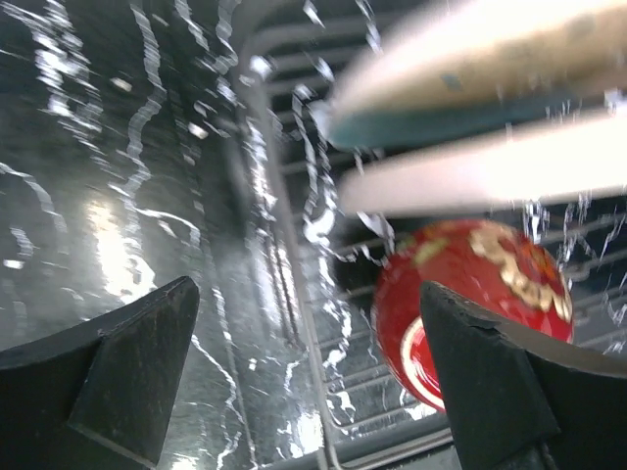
[request] How far does the camera sit from the surface at (316, 403)?
[reply] 0.297 m
[request] How far does the camera sit from the surface at (123, 91)?
[reply] 0.222 m
[request] How far does the camera sit from the surface at (84, 46)?
[reply] 0.213 m
[request] How far does the camera sit from the surface at (164, 132)?
[reply] 0.232 m
[request] How far does the camera sit from the surface at (341, 425)?
[reply] 0.307 m
[request] How far does the camera sit from the surface at (401, 88)?
[reply] 0.142 m
[request] How far back from the lens is the surface at (252, 284)?
[reply] 0.265 m
